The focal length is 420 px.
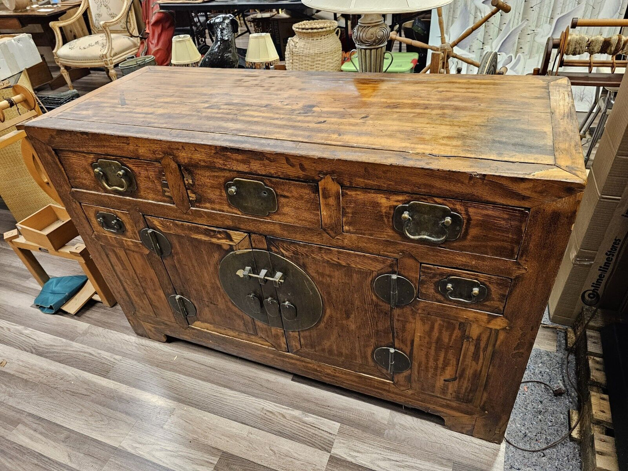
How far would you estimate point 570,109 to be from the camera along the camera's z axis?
3.26ft

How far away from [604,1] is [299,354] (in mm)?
3328

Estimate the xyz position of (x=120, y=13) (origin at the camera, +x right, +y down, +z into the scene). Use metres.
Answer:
(-2.00, -2.29, 4.36)

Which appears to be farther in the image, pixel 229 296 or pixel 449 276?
pixel 229 296

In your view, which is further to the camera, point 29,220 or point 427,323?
point 29,220

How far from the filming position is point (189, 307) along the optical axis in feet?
4.94

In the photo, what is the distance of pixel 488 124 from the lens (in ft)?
3.19

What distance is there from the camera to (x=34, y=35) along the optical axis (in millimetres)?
4875

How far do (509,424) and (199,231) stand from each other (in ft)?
3.78

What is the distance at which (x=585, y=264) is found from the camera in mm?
1477

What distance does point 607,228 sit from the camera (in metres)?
1.39

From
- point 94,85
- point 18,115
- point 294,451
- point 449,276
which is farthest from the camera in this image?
point 94,85

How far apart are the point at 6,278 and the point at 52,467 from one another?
1.20 metres

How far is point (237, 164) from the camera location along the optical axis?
1.01 m

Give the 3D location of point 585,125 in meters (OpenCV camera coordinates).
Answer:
(1.76, -0.72, 2.75)

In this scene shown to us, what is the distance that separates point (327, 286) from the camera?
1.18m

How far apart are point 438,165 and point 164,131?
0.69 meters

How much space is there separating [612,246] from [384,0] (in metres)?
1.18

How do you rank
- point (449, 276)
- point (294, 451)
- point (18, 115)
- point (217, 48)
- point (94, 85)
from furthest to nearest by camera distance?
point (94, 85), point (18, 115), point (217, 48), point (294, 451), point (449, 276)

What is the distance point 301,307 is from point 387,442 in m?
0.53

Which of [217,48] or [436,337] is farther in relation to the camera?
[217,48]

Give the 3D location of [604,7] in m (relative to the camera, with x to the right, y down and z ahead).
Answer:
(2.07, -1.63, 3.01)

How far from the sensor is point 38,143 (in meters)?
1.24
